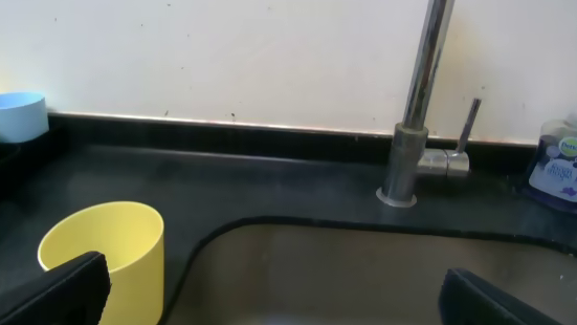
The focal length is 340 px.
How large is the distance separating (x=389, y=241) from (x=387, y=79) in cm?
22.2

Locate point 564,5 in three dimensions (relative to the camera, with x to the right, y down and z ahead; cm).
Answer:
(34.2, -19.4, 43.5)

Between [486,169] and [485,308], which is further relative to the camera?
[486,169]

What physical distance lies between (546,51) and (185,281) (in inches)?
20.53

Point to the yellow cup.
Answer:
(108, 255)

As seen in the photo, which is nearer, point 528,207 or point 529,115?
point 528,207

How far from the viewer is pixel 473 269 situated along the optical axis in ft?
1.193

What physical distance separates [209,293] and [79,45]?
1.268 feet

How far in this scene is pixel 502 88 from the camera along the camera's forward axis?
48.3 cm

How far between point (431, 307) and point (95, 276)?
1.020ft

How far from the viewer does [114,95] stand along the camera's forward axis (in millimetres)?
491

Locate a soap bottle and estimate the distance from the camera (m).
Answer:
[569,160], 0.439 m

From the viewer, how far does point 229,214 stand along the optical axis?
0.385 meters

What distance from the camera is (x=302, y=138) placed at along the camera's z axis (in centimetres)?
49.6

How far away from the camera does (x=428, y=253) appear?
0.373 metres

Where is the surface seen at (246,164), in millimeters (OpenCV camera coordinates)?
(-61, 2, 493)

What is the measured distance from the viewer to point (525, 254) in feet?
1.253

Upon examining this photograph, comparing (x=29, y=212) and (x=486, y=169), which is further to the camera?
(x=486, y=169)

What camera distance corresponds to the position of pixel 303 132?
493 millimetres
